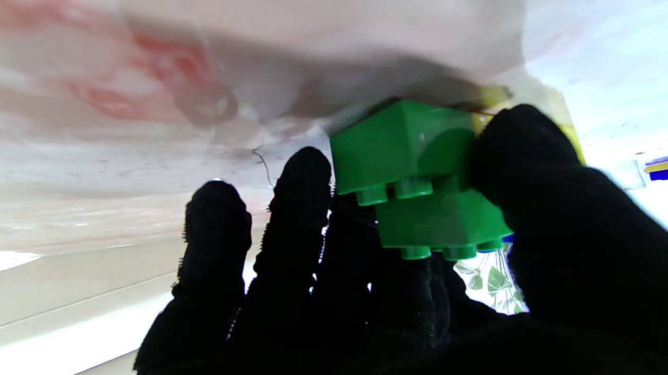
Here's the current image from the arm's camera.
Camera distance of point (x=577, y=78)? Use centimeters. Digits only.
8.2
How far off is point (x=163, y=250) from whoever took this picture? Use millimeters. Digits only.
397
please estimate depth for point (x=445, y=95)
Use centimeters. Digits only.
7.5
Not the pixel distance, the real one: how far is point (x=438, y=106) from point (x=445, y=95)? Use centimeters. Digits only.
0.6
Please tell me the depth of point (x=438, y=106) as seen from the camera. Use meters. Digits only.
0.081
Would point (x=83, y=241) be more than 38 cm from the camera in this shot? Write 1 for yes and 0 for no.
0
